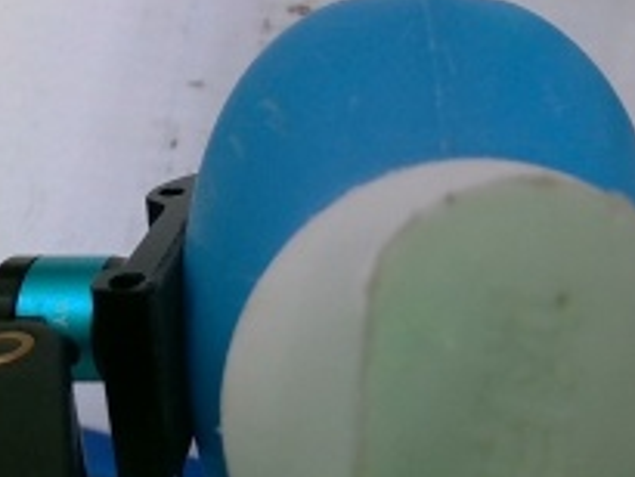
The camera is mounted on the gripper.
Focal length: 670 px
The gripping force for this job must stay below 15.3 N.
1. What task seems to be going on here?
Unclear, perhaps handling a rounded object
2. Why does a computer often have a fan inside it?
The fan moves air over hot parts to keep them from overheating.
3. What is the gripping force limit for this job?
15.3 N
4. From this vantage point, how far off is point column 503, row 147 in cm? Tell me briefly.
The camera is 7.2 centimeters from point column 503, row 147.
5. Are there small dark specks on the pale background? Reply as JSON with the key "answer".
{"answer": "yes"}
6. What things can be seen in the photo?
A rounded blue object, a white curved piece with a pale green patch, black mechanical parts and a shiny teal cylinder against a pale surface.
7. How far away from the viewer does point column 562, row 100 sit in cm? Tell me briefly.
7.9 centimeters.
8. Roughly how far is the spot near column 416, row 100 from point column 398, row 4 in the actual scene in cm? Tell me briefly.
Roughly 2.0 centimeters in a straight line.
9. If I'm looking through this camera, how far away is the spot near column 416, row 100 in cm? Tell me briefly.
7.6 centimeters or so.
